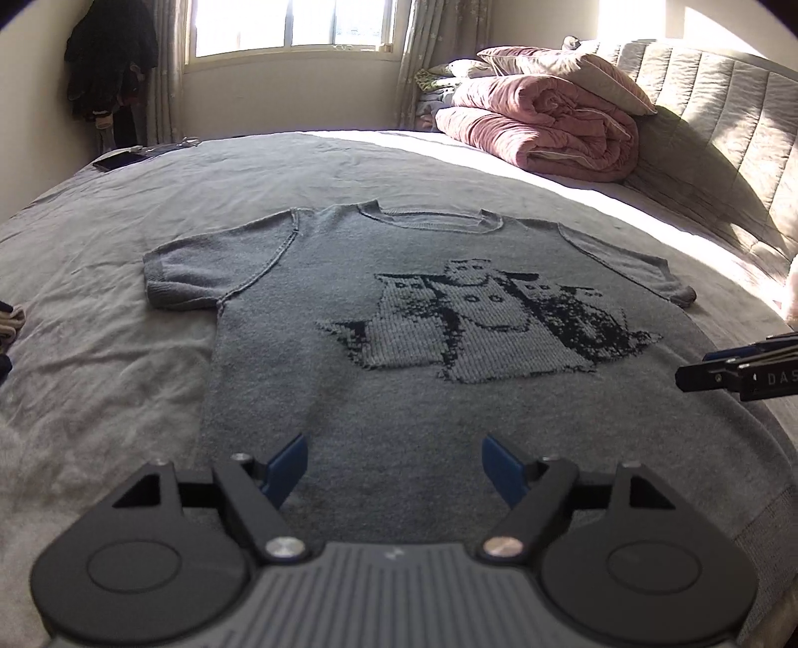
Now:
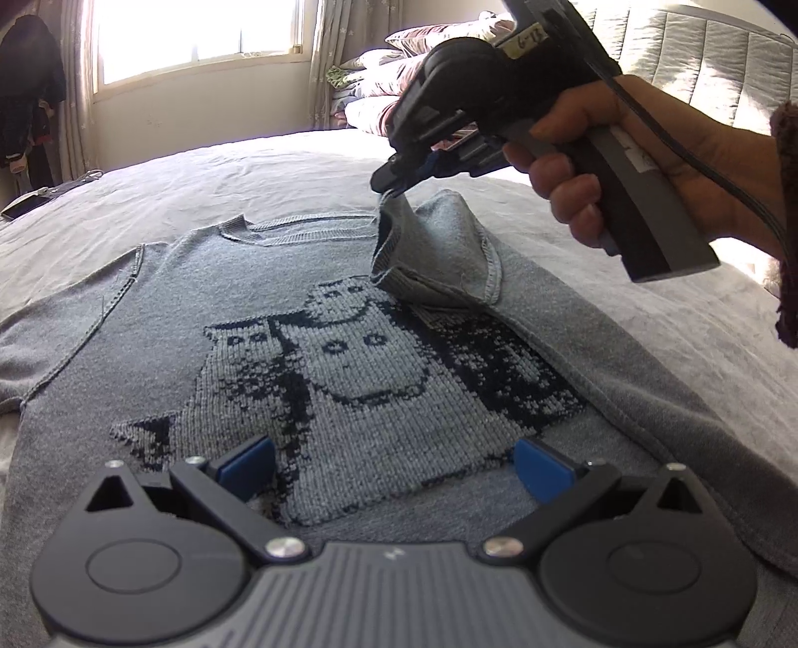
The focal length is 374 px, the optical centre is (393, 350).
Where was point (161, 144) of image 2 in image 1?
[249, 122]
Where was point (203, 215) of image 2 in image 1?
[332, 194]
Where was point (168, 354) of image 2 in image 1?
[351, 285]
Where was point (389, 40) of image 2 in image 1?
[481, 55]
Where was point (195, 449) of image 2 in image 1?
[391, 339]
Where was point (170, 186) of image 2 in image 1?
[285, 163]
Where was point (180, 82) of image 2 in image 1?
[272, 65]
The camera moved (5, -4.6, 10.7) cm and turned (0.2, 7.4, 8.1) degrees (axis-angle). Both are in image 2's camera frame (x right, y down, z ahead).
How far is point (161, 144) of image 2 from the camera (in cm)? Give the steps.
Match in image 1: (249, 122)
Lens distortion: too large to triangulate
Estimated depth ≈ 171.4 cm
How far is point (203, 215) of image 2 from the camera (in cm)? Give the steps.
Match in image 1: (332, 194)
Lens distortion: too large to triangulate
Estimated depth ≈ 40.2 cm
